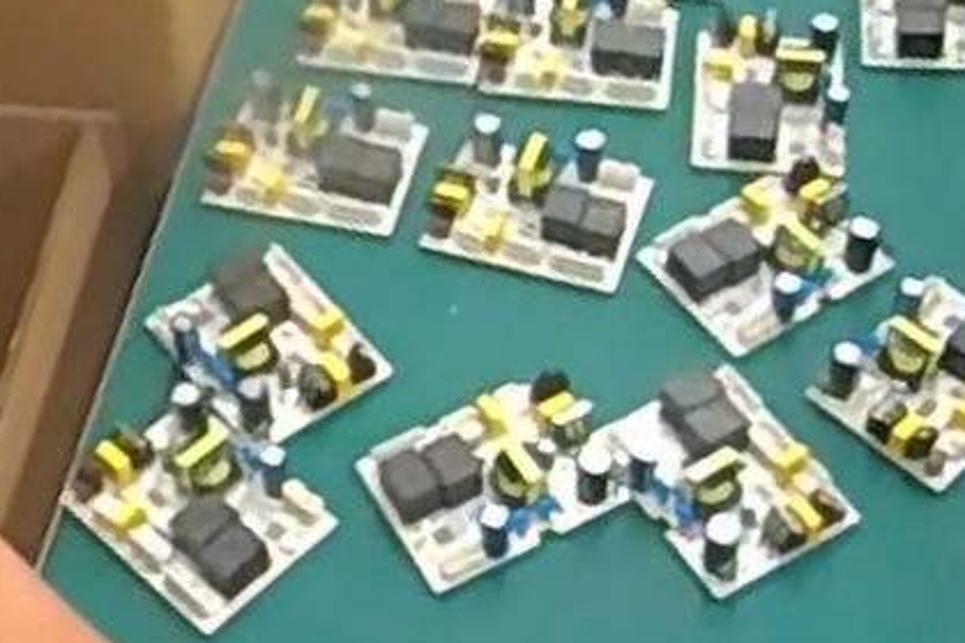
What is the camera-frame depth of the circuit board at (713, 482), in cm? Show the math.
Opposite edges: (663, 385), (793, 562)
Actual size across the line of sight ≈ 7.8 cm
Size in the image = sqrt((793 - 663)^2 + (562 - 385)^2) = 220 px
Focal length ≈ 1850 px
Depth = focal length * actual size / size in the image = 1850 * 7.8 / 220 = 65.6 cm
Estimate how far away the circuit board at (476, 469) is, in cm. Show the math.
Opposite edges: (379, 513), (593, 405)
Actual size across the line of sight ≈ 8.6 cm
Size in the image = sqrt((593 - 379)^2 + (513 - 405)^2) = 240 px
Depth = focal length * actual size / size in the image = 1850 * 8.6 / 240 = 66.3 cm
